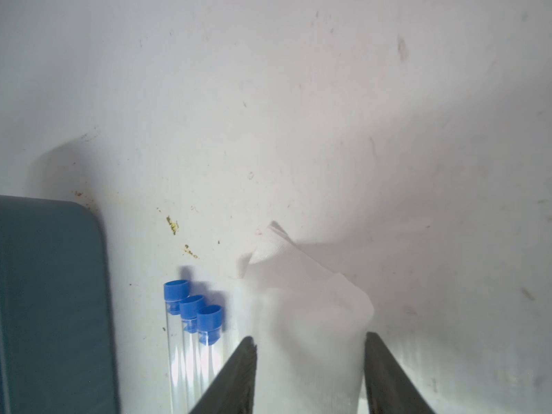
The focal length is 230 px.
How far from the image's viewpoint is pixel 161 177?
0.181 m

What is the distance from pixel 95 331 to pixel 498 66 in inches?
11.91

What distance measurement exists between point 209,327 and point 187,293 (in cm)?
3.2

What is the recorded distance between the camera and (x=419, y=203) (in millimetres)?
96

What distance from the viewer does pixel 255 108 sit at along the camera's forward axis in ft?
0.451

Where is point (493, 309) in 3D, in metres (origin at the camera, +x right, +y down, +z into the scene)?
(0.086, 0.038, 0.084)

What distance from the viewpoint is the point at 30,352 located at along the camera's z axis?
166 mm

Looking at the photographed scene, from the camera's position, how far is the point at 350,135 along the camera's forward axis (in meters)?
0.111

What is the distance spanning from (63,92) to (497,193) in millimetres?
365

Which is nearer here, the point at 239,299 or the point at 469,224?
the point at 469,224

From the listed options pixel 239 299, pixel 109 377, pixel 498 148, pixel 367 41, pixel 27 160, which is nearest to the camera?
pixel 498 148

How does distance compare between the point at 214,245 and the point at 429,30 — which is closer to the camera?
the point at 429,30

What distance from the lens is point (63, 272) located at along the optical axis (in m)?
0.188

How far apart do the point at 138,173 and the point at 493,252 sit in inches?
8.98

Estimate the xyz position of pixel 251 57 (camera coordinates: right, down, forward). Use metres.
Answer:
(-0.013, -0.081, 0.139)

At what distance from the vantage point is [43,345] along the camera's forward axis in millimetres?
173

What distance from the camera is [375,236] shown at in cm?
10.5

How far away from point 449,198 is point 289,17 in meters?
0.116

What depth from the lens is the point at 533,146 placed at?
7.8 cm

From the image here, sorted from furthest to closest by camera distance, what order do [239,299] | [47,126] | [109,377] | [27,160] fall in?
[27,160], [47,126], [109,377], [239,299]

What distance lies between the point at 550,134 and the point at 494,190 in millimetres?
24

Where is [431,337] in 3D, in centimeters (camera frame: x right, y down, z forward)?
(6.8, 5.3, 9.4)

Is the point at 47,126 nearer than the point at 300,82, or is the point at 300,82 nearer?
the point at 300,82
